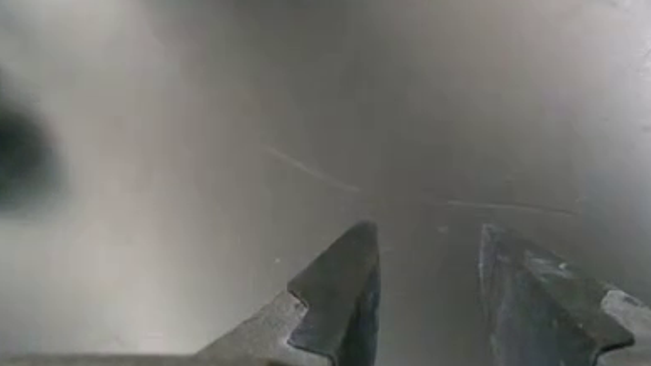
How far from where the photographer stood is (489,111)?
0.520 feet

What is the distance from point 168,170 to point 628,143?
0.16 m

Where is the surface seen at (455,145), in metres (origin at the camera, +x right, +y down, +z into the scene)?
(0.040, -0.012, 0.162)

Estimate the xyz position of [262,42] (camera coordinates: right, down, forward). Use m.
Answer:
(-0.023, -0.052, 0.201)

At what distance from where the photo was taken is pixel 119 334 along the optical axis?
0.704 ft

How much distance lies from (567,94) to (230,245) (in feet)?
0.40

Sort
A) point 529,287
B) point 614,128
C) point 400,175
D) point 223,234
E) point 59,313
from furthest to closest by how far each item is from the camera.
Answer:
point 59,313 → point 223,234 → point 400,175 → point 614,128 → point 529,287

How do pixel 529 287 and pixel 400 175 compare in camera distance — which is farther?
pixel 400 175

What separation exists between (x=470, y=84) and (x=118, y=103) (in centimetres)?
14.8

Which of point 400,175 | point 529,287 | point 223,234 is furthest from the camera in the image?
point 223,234

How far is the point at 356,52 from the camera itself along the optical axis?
18.2 cm

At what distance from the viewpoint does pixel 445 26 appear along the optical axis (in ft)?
0.55

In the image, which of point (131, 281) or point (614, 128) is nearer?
point (614, 128)

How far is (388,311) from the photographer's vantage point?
0.17 meters

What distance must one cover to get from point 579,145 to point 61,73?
22.1 cm

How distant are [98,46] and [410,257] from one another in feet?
0.55

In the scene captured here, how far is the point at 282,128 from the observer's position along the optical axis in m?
0.19

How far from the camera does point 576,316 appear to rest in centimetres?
6.5

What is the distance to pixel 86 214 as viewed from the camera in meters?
0.23

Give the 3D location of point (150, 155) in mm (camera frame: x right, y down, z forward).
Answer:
(-69, -11, 219)

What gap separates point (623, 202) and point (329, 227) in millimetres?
88

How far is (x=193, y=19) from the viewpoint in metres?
0.22
